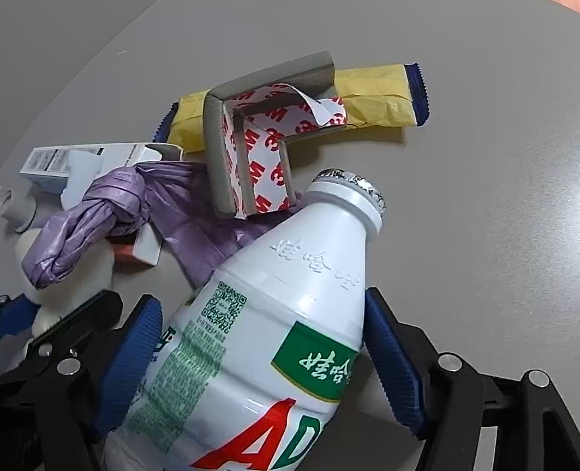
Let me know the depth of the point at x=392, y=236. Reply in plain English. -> The distance between the camera and the point at x=392, y=236 comes out to 5.3 inches.
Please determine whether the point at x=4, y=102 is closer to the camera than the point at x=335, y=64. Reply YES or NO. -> NO
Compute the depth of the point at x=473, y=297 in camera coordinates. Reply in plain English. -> The estimated depth of the point at x=473, y=297 from the camera is 4.5 inches.
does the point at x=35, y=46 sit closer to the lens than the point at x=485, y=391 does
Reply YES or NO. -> NO
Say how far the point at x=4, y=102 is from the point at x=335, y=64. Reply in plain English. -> The distance of the point at x=4, y=102 from the point at x=335, y=64 is about 13.3 inches.
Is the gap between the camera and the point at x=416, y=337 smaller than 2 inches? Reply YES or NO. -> NO
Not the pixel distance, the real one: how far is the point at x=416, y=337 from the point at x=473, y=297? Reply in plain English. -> The vector from the point at x=416, y=337 to the point at x=473, y=297 has a length of 1.7 inches.
